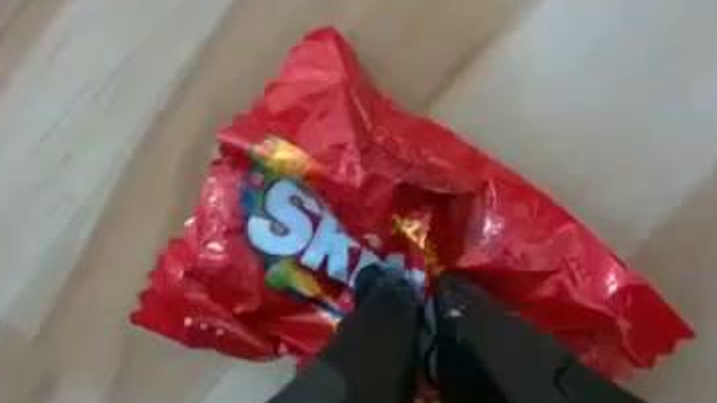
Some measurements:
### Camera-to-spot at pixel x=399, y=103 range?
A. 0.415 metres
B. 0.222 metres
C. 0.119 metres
C

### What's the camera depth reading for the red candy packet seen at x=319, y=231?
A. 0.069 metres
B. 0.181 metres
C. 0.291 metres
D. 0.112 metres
D

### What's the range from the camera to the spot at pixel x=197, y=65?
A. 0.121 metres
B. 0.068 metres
A

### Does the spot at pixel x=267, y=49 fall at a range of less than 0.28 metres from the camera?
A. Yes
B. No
A

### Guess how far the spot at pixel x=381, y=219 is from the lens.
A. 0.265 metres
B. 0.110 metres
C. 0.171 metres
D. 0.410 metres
B

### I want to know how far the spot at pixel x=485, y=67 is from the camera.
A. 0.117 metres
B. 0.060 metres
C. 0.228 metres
A

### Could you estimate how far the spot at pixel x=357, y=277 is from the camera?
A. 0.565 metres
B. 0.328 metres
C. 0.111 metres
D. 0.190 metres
C

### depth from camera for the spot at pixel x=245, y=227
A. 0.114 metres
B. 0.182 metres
A

